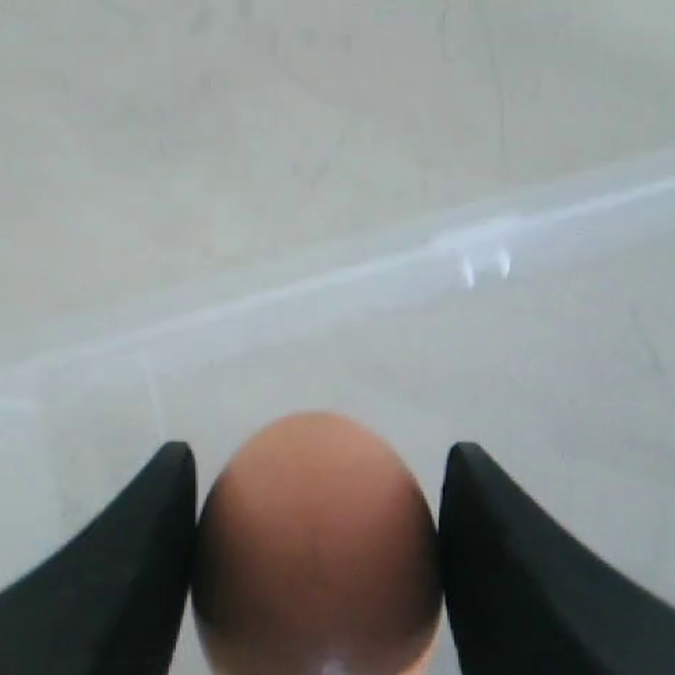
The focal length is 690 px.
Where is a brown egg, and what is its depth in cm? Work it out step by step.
Location: (315, 582)
Opposite edges: (198, 544), (436, 544)
Apparent size = 436 − 198 = 238 px
True size ≈ 3.8 cm
Distance = focal length × true size ÷ apparent size = 690 × 3.8 ÷ 238 = 11.0 cm
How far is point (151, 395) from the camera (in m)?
0.238
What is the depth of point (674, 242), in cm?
25.0
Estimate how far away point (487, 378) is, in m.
0.242
